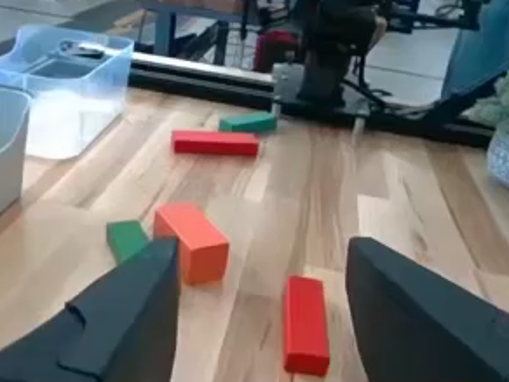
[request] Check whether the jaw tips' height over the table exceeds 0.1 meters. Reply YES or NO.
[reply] YES.
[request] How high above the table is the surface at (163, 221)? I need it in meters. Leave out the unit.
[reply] 0.024
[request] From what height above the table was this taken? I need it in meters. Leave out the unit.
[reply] 0.231
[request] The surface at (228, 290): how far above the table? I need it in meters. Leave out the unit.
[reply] 0.000
